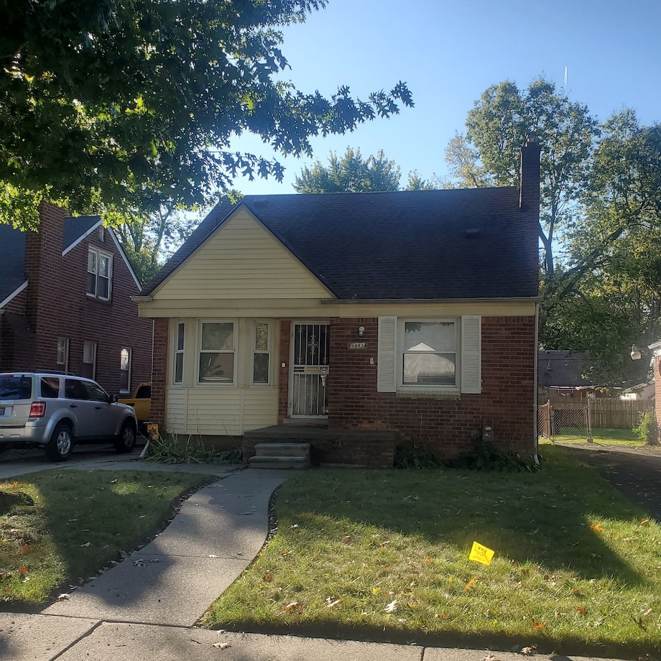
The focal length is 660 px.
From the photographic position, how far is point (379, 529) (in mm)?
6873

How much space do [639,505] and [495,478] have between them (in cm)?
231

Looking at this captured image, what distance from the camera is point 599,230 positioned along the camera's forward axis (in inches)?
1350

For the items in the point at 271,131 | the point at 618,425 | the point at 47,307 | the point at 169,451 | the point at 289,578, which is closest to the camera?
the point at 289,578

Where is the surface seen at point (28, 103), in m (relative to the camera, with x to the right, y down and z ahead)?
(-3.57, -2.68, 7.89)

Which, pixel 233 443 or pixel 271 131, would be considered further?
pixel 233 443

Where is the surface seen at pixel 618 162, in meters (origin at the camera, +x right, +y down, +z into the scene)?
(15.05, -8.81, 34.23)

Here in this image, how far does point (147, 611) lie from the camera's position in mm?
4986

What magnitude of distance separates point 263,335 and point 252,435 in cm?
258

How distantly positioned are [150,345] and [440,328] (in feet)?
50.5

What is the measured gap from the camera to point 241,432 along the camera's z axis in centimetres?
1358

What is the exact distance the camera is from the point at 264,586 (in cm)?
531

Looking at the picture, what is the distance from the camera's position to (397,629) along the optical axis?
4.54 metres

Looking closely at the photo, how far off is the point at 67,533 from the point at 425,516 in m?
3.80

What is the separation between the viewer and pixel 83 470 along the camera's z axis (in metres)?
10.9

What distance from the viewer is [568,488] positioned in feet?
31.7

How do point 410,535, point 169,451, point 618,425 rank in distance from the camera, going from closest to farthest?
point 410,535
point 169,451
point 618,425

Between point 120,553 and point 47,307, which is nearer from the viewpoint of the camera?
point 120,553

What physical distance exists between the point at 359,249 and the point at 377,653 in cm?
1105

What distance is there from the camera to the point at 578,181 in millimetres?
34392

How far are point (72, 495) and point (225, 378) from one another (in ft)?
18.7

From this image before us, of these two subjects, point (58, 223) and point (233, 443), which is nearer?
point (233, 443)

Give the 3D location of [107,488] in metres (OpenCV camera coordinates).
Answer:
(-3.01, 2.14, 8.94)
